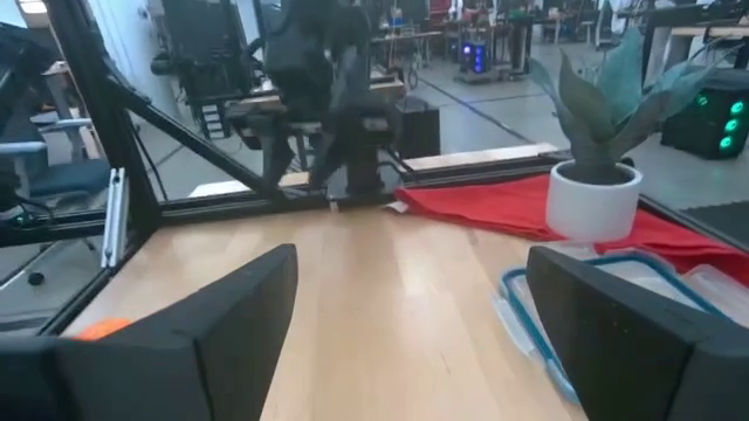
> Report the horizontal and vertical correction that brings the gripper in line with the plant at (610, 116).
24.2 centimetres right and 0.7 centimetres up to line up with the plant at (610, 116).
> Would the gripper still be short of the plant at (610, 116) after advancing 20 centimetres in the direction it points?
Yes.
